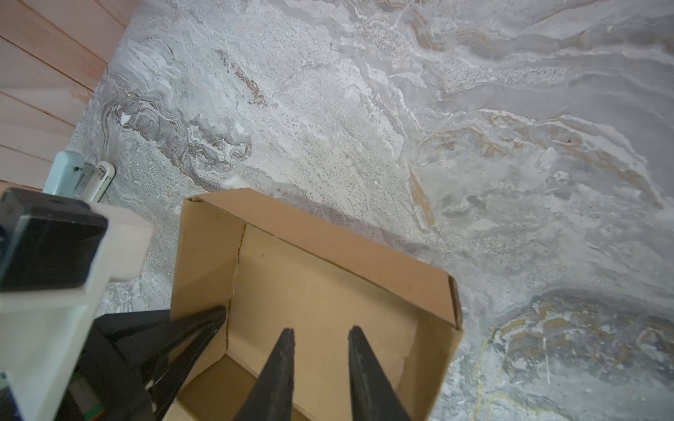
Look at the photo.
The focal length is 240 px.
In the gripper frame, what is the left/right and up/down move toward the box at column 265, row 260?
4.8 centimeters to the left, then 3.2 centimeters down.
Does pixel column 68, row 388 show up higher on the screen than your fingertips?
No.
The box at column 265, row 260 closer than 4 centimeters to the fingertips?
No.
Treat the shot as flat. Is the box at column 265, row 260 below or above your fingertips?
Above.
